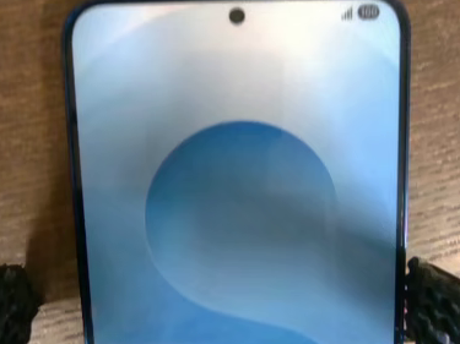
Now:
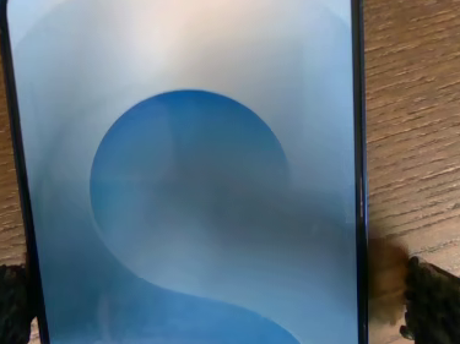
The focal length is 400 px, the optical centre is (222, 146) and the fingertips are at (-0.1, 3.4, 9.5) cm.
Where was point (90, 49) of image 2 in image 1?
[153, 79]
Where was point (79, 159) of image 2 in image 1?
[136, 183]
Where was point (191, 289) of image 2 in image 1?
[233, 307]
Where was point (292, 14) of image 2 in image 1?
[347, 53]
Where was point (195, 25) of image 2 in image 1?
[256, 60]
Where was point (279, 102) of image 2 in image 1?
[330, 133]
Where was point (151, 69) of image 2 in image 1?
[212, 100]
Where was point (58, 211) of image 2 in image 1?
[111, 233]
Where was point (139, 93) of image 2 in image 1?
[199, 123]
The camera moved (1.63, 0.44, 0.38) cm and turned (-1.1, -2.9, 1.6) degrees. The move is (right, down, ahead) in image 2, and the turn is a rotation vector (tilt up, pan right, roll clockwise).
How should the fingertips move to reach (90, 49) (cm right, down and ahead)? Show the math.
Match in image 1: (153, 79)
Lens distortion: small
Corrected for the turn = (153, 79) rotated by (1.1, 2.9, -1.6) degrees = (172, 73)
Disparity in x = 172 - 90 = 82 px
Pixels from centre = 172 - 222 = -50 px
Depth = (focal length × move right - pixels from centre × move ahead) / disparity = (400 × 1.63 - (-50) × 0.38) / 82 = (652 - (-19)) / 82 = 671 / 82 = 8.2 cm
Right of the camera = (x - centre x) × depth / focal length = (90 - 222) × 8.2 / 400 = -2.7 cm
Down from the camera = (y - centre y) × depth / focal length = (49 - 146) × 8.2 / 400 = -2.0 cm
Offset = (right, down, depth) - fingertips = (-2.7, -2.0, 8.2) - (-0.1, 3.4, 9.5) = (-2.6, -5.4, -1.3) cm
Would the fingertips close on that exact spot? no
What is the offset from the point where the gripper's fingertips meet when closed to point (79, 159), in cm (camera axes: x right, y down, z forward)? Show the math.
Match in image 1: (136, 183)
Lens distortion: small
Corrected for the turn = (136, 183) rotated by (1.1, 2.9, -1.6) degrees = (158, 177)
Disparity in x = 158 - 79 = 79 px
Pixels from centre = 158 - 222 = -64 px
Depth = (focal length × move right - pixels from centre × move ahead) / disparity = (400 × 1.63 - (-64) × 0.38) / 79 = (652 - (-24.32)) / 79 = 676.32 / 79 = 8.6 cm
Right of the camera = (x - centre x) × depth / focal length = (79 - 222) × 8.6 / 400 = -3.1 cm
Down from the camera = (y - centre y) × depth / focal length = (159 - 146) × 8.6 / 400 = 0.3 cm
Offset = (right, down, depth) - fingertips = (-3.1, 0.3, 8.6) - (-0.1, 3.4, 9.5) = (-3.0, -3.1, -0.9) cm
Would the fingertips close on that exact spot? no
